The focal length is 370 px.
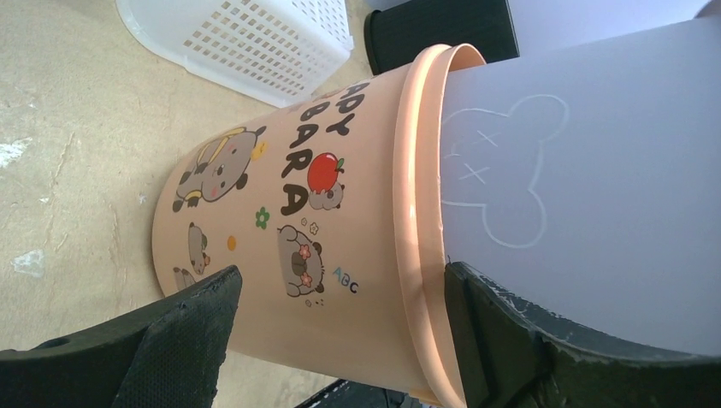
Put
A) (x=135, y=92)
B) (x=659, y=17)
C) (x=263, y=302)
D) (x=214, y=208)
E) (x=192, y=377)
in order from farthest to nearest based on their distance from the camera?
1. (x=659, y=17)
2. (x=135, y=92)
3. (x=214, y=208)
4. (x=263, y=302)
5. (x=192, y=377)

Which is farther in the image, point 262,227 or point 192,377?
point 262,227

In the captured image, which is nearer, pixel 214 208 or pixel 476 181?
pixel 476 181

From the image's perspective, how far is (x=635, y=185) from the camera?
0.449 feet

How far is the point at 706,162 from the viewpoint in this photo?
0.130 meters

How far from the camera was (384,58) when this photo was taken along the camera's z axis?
755 mm

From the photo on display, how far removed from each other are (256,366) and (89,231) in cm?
19.9

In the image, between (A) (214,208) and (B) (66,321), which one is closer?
(A) (214,208)

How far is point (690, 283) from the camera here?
12.1cm

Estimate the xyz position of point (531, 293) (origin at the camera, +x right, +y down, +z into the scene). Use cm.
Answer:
(6.4, 3.4, 13.6)

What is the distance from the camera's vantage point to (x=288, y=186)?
184 millimetres

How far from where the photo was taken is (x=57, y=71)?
264mm

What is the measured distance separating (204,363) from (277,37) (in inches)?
13.67

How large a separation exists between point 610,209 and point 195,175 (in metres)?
0.235

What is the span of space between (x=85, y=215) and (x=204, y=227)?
112mm

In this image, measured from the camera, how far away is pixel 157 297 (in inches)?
11.65

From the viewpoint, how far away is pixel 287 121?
0.698 feet

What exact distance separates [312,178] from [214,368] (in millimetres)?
91

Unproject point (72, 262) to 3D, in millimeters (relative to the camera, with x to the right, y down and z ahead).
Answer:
(-196, 40, 250)

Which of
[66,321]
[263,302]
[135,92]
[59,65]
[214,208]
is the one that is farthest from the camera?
[135,92]

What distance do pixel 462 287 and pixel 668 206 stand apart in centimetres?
8.4

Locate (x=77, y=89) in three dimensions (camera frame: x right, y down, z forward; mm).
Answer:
(-209, -85, 273)

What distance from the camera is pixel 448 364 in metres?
0.145
